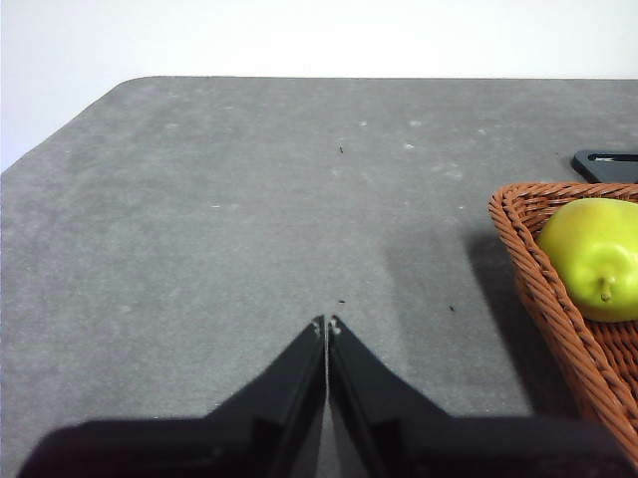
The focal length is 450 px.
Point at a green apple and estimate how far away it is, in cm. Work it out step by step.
Location: (588, 239)
Opposite edges: (587, 198), (587, 317)
Span in the image = 317 - 198 = 119 px
True span ≈ 6.7 cm
Depth = focal length * true span / span in the image = 450 * 6.7 / 119 = 25.3 cm
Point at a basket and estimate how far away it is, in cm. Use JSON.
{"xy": [594, 353], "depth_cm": 18.9}
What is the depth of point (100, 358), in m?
0.267
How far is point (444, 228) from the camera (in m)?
0.379
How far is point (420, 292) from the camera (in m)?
0.314
